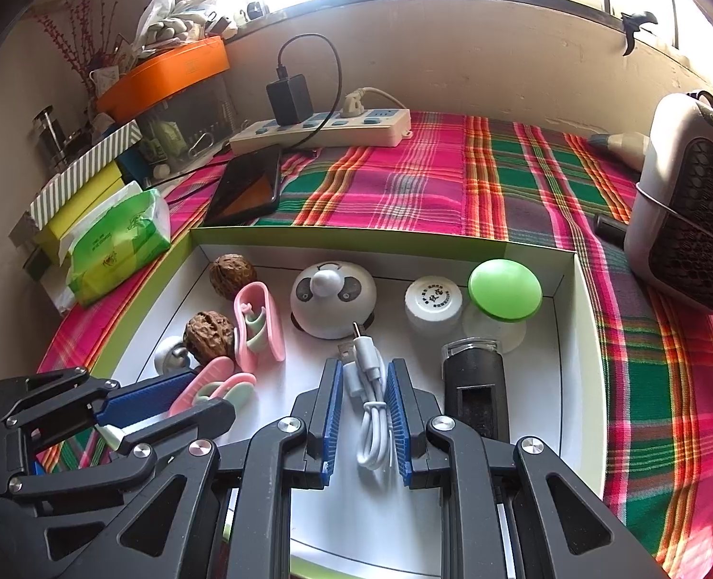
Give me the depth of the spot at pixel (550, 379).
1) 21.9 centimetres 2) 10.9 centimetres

2

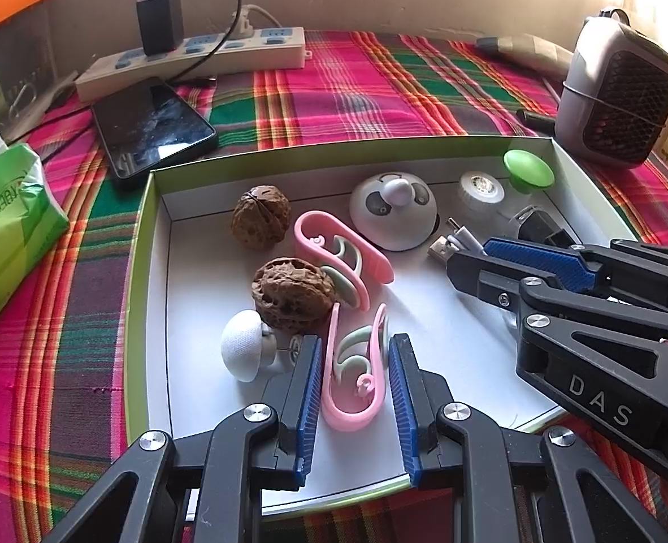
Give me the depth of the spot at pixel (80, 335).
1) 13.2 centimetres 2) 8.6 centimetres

1

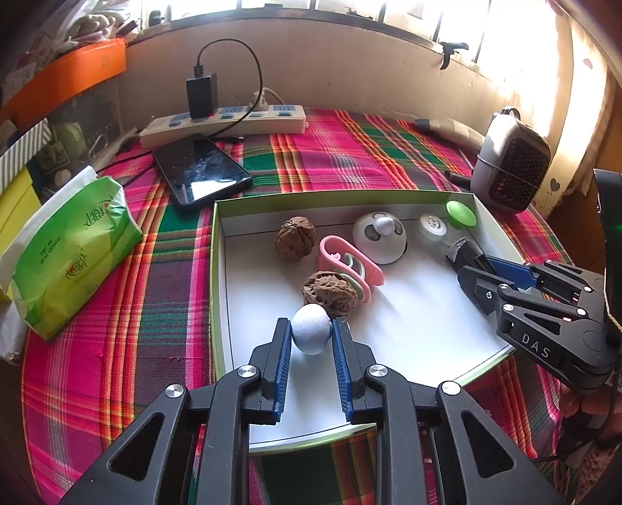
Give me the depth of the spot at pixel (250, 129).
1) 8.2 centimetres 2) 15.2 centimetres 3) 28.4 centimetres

3

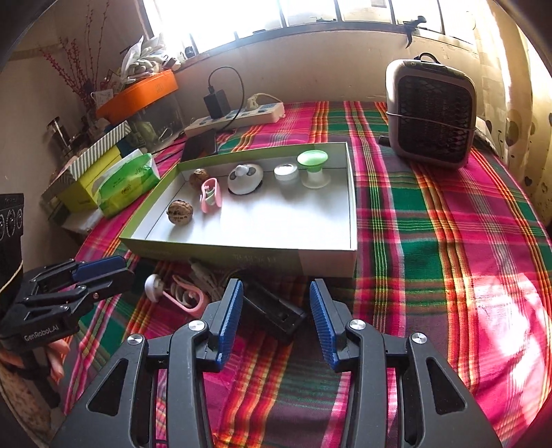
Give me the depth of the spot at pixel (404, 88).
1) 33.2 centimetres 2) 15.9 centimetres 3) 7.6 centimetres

2

